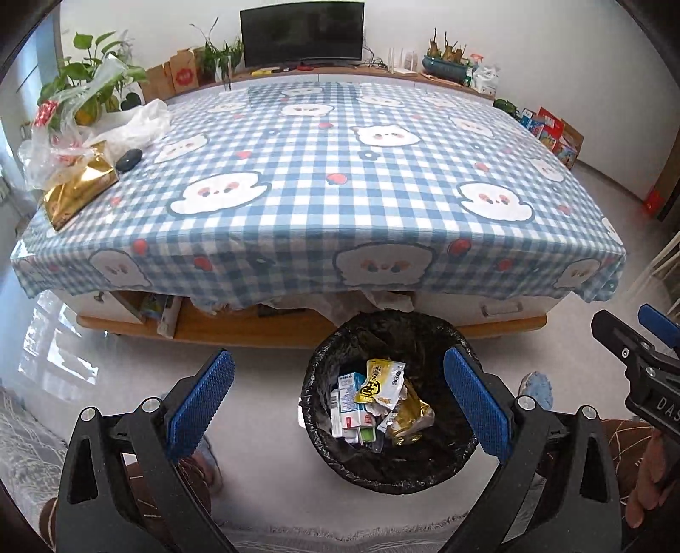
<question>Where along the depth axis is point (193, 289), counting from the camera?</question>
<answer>Looks like 28.7 cm.</answer>
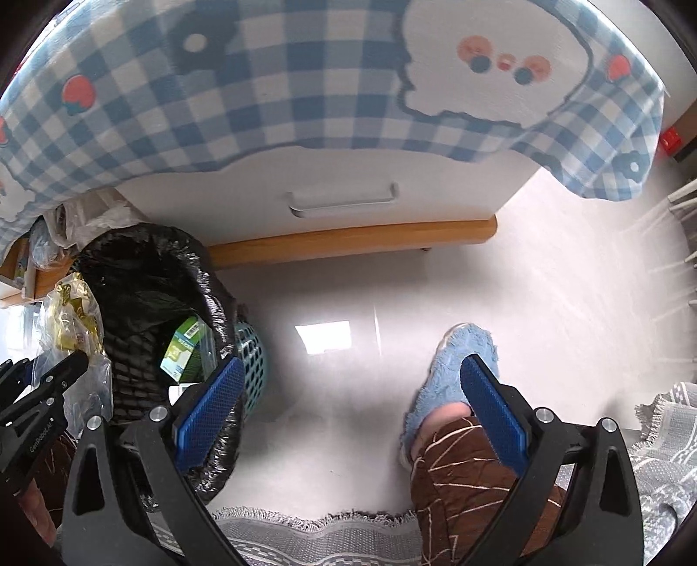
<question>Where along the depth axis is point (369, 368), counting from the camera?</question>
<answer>Looks like 43.5 cm.</answer>
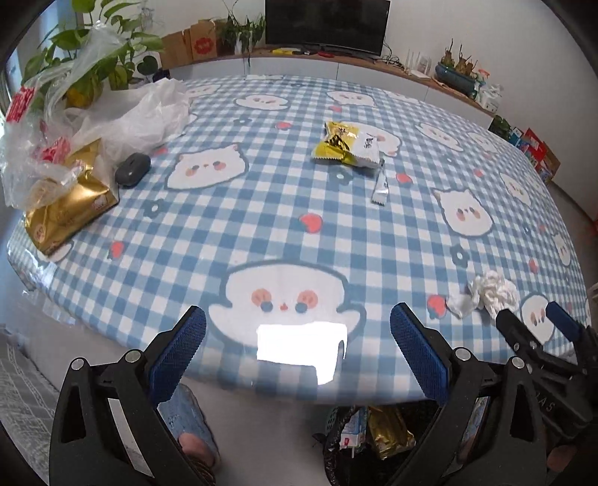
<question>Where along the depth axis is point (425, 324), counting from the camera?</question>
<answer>Looks like 16.8 cm.</answer>
